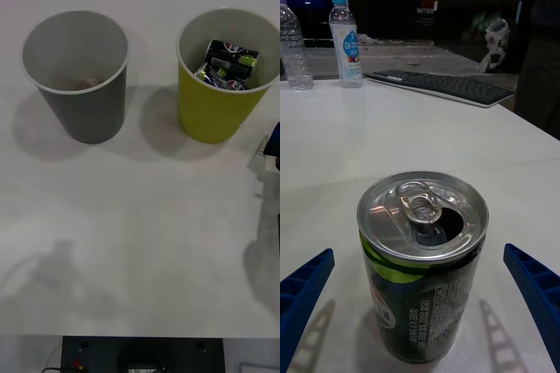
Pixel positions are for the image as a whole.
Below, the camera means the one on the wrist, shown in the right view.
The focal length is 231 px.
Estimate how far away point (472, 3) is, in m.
4.568
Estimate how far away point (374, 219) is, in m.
0.089
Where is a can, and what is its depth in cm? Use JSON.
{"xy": [423, 262], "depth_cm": 7.6}
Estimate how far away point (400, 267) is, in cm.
7.8
